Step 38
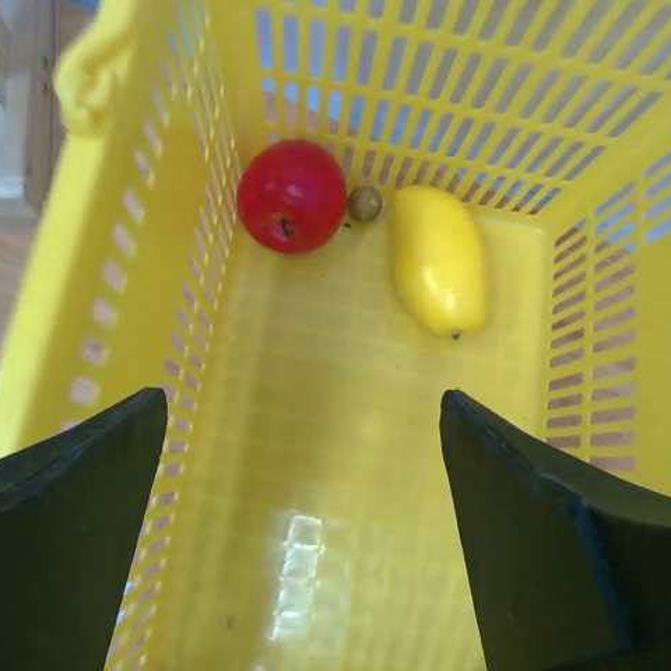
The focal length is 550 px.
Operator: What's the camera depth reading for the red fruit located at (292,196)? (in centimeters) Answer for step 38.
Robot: It's roughly 36.2 centimeters from the lens.
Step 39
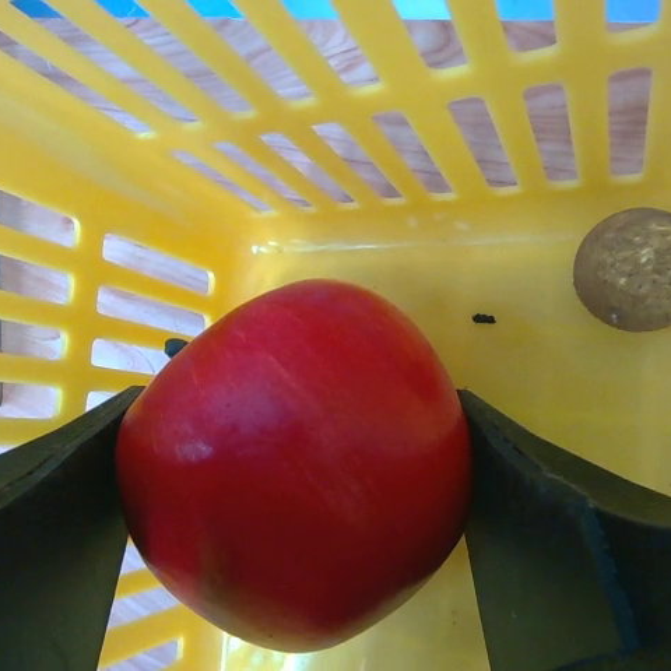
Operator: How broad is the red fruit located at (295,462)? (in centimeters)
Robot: Close to 7.0 centimeters.
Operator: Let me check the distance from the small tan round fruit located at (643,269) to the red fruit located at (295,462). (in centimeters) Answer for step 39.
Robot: About 8.8 centimeters.
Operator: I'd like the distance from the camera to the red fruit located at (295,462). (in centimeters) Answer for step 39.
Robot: Approximately 9.0 centimeters.
